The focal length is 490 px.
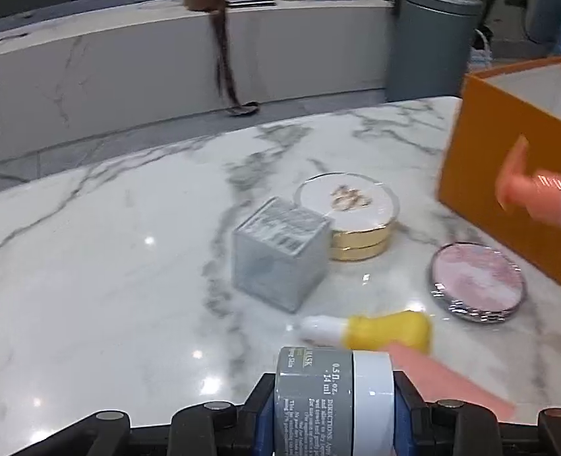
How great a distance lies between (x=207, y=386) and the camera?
10.33 inches

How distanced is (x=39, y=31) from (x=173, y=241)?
114.6 cm

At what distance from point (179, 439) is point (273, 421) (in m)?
0.04

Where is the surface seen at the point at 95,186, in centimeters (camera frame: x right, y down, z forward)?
(-16.1, -3.8, 41.0)

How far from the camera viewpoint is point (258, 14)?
128.5cm

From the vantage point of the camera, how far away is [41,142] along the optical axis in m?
1.23

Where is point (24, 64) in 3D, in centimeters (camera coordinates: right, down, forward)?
(-65.8, -42.0, 108.7)

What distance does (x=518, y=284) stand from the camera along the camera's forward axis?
1.025 ft

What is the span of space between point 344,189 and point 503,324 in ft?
0.49

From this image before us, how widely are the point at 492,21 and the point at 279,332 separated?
2164 mm

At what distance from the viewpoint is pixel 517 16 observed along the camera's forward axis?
1.99 m

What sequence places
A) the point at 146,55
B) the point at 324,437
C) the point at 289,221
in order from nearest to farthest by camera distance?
the point at 324,437
the point at 289,221
the point at 146,55

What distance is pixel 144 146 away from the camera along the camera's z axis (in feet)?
4.14

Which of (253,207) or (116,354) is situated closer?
(116,354)

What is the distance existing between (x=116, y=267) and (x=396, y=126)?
0.33 m

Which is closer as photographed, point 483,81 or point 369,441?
point 369,441

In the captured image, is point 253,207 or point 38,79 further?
point 38,79

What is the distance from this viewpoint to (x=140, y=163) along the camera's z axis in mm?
439

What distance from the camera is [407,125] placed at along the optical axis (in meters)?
0.52

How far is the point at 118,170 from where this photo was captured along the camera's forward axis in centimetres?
43.0

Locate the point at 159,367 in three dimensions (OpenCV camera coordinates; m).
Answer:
(-0.071, 0.079, 0.272)

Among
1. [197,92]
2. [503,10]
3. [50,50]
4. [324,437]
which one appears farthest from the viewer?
[503,10]

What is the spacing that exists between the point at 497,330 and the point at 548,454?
239mm
